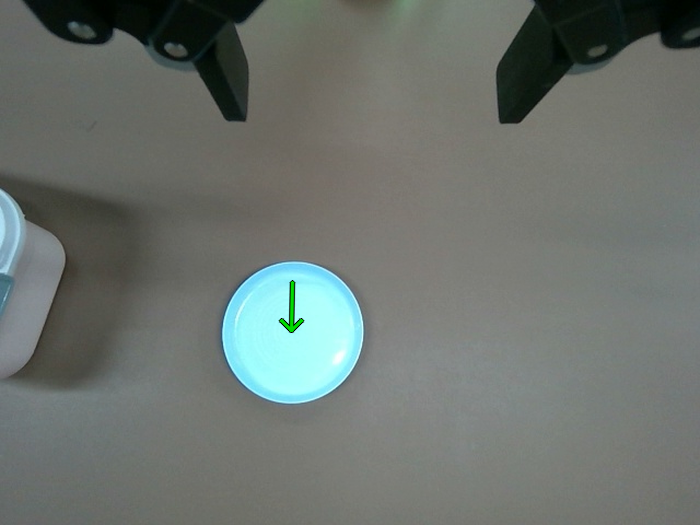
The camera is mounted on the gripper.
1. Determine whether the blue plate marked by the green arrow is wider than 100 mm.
Yep.
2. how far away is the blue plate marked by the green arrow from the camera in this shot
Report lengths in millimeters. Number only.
574
